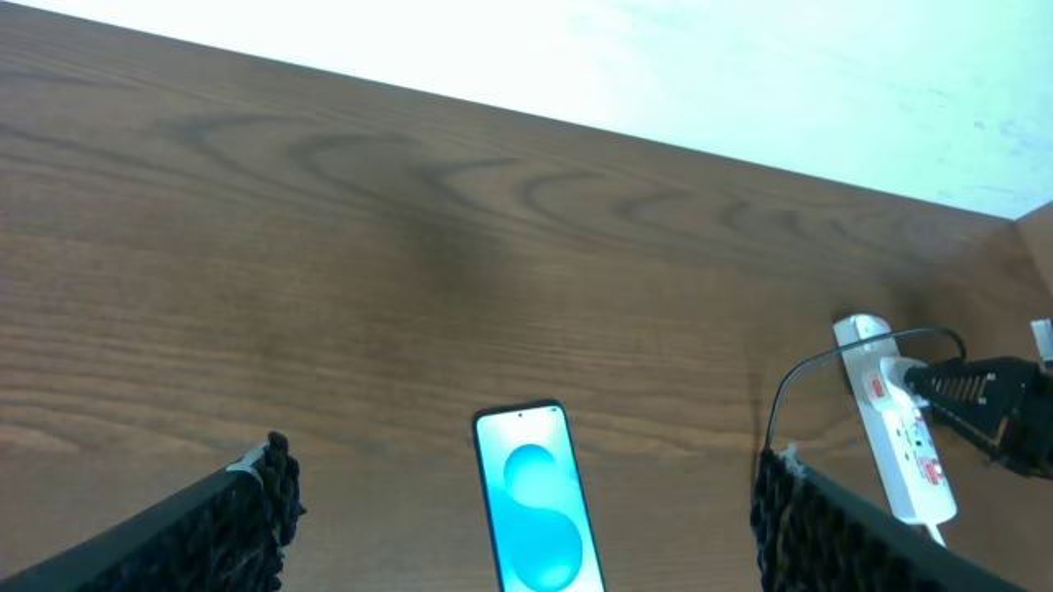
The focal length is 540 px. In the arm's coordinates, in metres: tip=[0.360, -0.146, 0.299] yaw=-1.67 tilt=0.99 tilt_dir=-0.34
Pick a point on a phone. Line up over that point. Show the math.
Phone: pixel (543, 541)
Going straight down, the gripper lands at: (371, 554)
Offset right in the image ≈ 0.118 m
Offset up in the image ≈ 0.010 m
Image right, in the arm's axes = (cos(yaw), sin(yaw)) = (cos(-1.67), sin(-1.67)) = (-0.099, -0.995)
Image up, in the arm's axes = (-sin(yaw), cos(yaw)) = (0.995, -0.099)
Move = offset right × image right + offset up × image up = 0.118 × (-0.099, -0.995) + 0.010 × (0.995, -0.099) = (-0.002, -0.118) m
Goal = tip + move = (0.360, -0.146) + (-0.002, -0.118) = (0.358, -0.264) m
Distance to move = √((-0.002)² + (-0.118)²) = 0.118 m
Lined up to begin with (within 0.02 m)? 0.118 ≥ 0.02, so no
